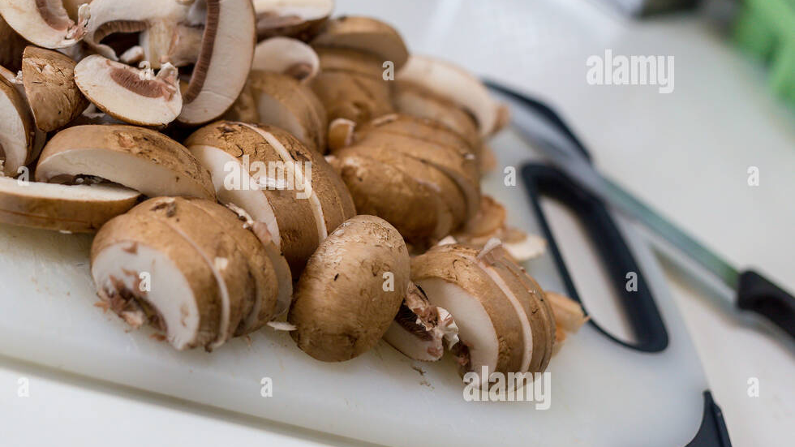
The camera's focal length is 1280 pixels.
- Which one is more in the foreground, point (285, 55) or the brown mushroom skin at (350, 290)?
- The brown mushroom skin at (350, 290)
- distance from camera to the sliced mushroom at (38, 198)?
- 312 mm
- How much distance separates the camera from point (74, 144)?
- 316 mm
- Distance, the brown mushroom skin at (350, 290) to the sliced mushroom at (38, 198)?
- 80 mm
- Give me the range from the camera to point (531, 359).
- 343 mm
